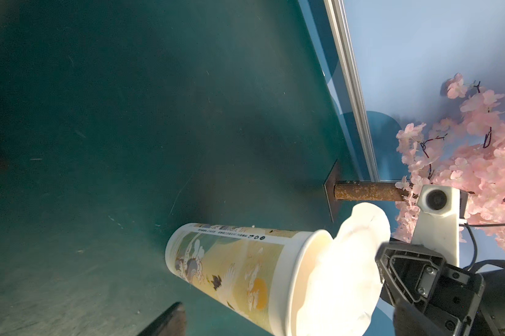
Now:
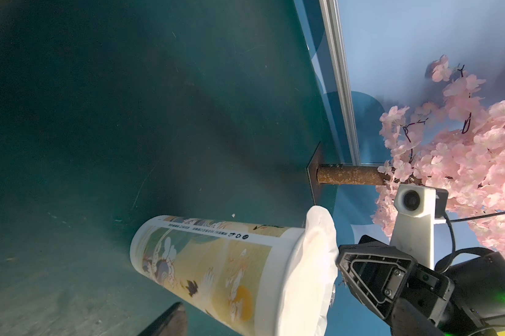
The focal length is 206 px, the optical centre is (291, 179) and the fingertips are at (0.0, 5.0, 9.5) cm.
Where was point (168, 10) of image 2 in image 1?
[202, 52]
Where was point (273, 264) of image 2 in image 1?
[285, 259]
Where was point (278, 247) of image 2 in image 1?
[290, 245]
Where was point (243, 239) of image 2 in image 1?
[260, 240]
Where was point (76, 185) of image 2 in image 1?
[129, 194]
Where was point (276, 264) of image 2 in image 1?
[287, 259]
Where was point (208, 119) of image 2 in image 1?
[233, 140]
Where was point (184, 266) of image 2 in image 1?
[210, 263]
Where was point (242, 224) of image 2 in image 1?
[260, 229]
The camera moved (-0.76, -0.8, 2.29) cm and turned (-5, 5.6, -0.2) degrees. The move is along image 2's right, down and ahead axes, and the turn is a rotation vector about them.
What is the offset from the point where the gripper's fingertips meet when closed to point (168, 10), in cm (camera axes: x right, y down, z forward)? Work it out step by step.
Same point in image 1: (202, 52)
Lens distortion: small
With the camera's turn undone = (202, 52) rotated by (5, -5.6, 0.2) degrees = (171, 18)
Disparity in y = 18 - 10 = 8 px, too small to triangulate
Depth ≈ 20.4 cm
Right of the camera ≈ -12.1 cm
Down from the camera ≈ -15.8 cm
Offset = (right, down, depth) - fingertips = (-12.1, -15.8, 20.4) - (0.0, 5.0, 9.5) = (-12.1, -20.8, 10.9) cm
Would the fingertips close on that exact spot? no
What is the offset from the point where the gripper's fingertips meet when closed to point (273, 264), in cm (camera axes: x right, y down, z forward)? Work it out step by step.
Same point in image 1: (285, 259)
Lens distortion: small
With the camera's turn undone = (285, 259) rotated by (5, -5.6, 0.2) degrees = (265, 239)
Disparity in y = 239 - 264 = -25 px
Pixels from centre = 239 - 179 = 60 px
Depth = (focal length × move down - pixels from centre × move ahead) / disparity = (206 × (-0.8) - 60 × 2.29) / (-25) = (-164.8 - 137.4) / (-25) = -302.2 / (-25) = 12.1 cm
Right of the camera ≈ -1.0 cm
Down from the camera ≈ 4.7 cm
Offset = (right, down, depth) - fingertips = (-1.0, 4.7, 12.1) - (0.0, 5.0, 9.5) = (-1.0, -0.3, 2.6) cm
Would the fingertips close on that exact spot? no
